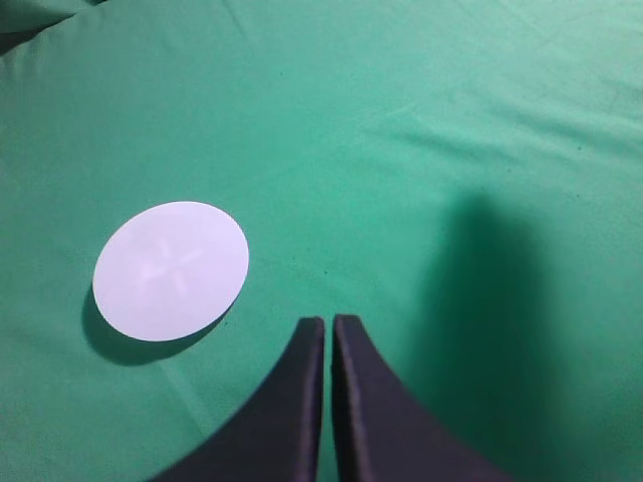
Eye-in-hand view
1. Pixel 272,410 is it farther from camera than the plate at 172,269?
no
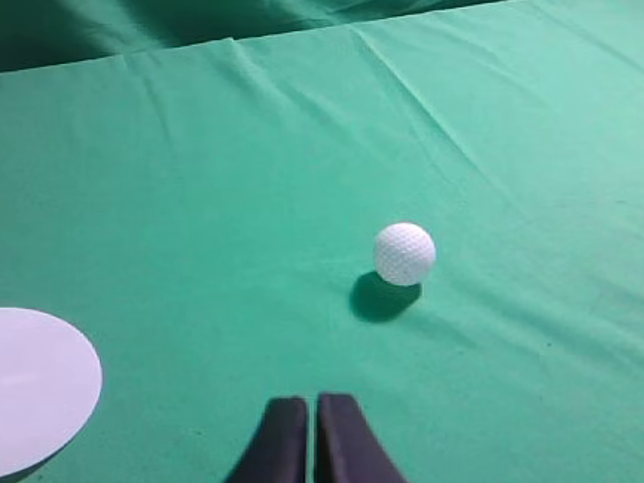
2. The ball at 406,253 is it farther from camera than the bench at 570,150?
no
